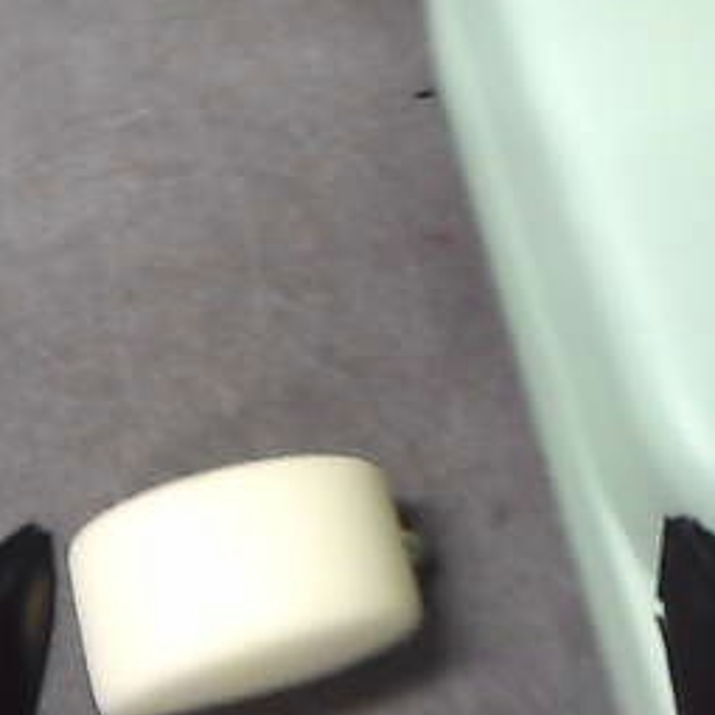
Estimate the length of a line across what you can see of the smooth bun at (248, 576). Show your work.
Actual size: about 4.5 cm
Edge pixels: (224, 470), (276, 697)
Size in pixels = sqrt((276 - 224)^2 + (697 - 470)^2) = 233 px
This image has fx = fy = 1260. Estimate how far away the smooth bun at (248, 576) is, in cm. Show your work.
Depth = focal length * actual size / size in pixels = 1260 * 4.5 / 233 = 24.3 cm
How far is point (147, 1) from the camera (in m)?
0.33
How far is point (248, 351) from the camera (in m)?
0.28
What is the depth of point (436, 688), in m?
0.25
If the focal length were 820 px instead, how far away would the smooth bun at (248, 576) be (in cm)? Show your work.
Depth = focal length * actual size / size in pixels = 820 * 4.5 / 233 = 15.8 cm
